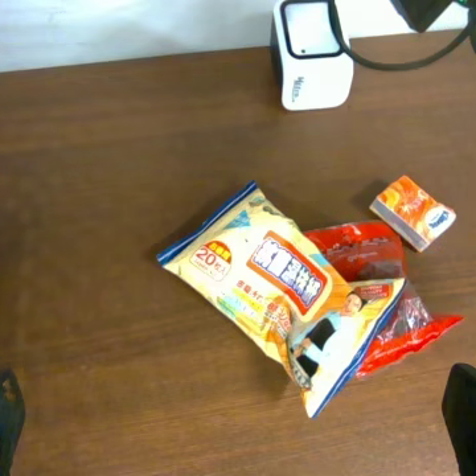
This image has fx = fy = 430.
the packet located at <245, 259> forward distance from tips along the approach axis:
11.3 in
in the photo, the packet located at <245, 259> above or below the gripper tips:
above
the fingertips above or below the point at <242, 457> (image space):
above
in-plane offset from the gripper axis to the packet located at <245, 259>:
right: 0.3 in, then down: 4.9 in
